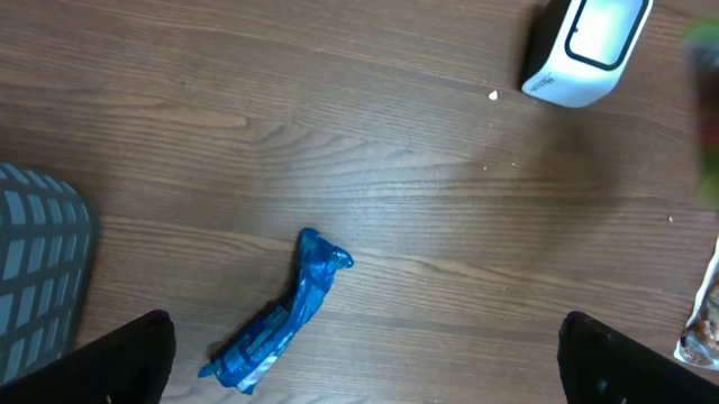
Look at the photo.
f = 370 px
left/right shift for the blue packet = 11.4 centimeters to the left
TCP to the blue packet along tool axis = 16.9 centimeters
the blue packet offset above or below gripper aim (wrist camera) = 21.4 centimeters down
